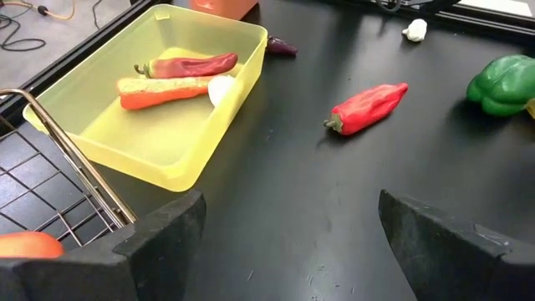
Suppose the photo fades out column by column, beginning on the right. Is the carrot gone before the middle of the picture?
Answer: No.
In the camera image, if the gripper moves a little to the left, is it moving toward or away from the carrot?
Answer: Toward.
